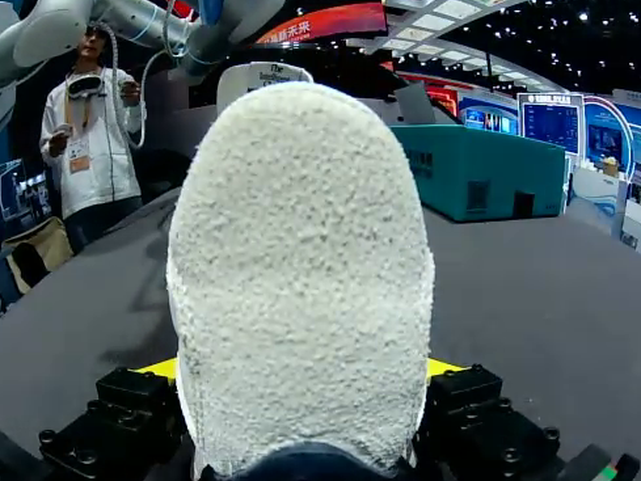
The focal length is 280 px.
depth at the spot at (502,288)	20.7 centimeters
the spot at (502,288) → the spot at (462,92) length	665.4 centimeters
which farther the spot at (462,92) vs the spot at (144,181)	the spot at (462,92)
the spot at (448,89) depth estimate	517.9 centimeters
